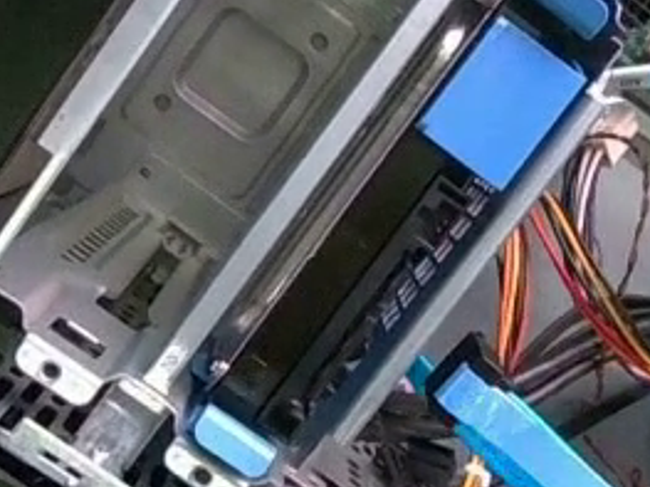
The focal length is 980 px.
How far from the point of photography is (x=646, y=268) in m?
0.35

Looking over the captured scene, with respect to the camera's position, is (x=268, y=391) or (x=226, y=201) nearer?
(x=268, y=391)

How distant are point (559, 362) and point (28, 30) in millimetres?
196

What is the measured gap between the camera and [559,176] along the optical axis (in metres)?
0.34

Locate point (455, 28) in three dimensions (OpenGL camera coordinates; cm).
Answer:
(2.6, 4.3, -19.4)

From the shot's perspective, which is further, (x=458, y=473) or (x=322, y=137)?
(x=458, y=473)

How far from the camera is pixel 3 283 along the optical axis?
194mm

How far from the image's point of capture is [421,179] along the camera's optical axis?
19.3 cm

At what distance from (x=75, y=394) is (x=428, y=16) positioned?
0.331 feet

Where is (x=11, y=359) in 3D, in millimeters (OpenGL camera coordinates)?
(-61, -23, -190)

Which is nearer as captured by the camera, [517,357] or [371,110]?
[371,110]

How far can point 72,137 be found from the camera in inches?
6.92

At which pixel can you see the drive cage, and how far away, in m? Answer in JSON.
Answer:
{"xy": [208, 75], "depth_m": 0.341}

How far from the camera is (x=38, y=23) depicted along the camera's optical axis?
0.542ft

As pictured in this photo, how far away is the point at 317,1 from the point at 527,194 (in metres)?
0.16

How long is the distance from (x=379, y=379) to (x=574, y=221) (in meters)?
0.14

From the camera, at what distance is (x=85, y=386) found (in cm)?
19.3

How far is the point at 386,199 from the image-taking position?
0.19 meters
